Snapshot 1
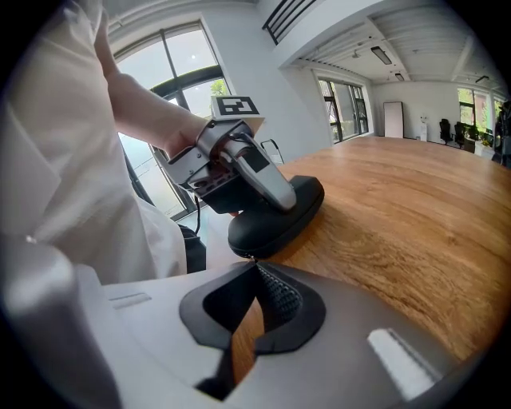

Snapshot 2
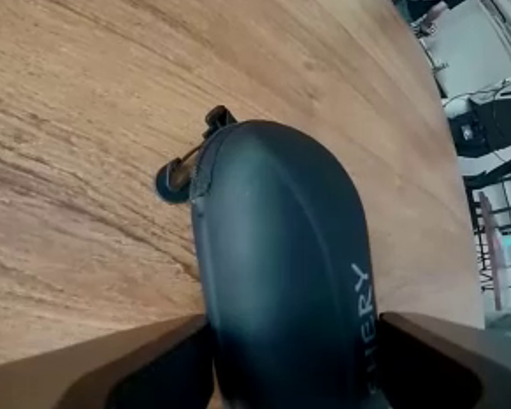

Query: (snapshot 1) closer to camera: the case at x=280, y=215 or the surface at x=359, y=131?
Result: The case at x=280, y=215
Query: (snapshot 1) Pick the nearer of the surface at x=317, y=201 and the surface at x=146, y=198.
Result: The surface at x=317, y=201
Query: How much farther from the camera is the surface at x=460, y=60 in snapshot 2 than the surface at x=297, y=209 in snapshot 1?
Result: 118.2 in
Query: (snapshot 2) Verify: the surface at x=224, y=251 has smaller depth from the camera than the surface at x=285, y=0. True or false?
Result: True
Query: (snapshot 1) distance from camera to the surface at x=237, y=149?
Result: About 5.1 in
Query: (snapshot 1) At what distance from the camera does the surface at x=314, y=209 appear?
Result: About 5.4 in
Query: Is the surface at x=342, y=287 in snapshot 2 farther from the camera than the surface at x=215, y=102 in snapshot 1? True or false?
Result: False
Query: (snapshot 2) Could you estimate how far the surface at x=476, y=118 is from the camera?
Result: About 51.8 in
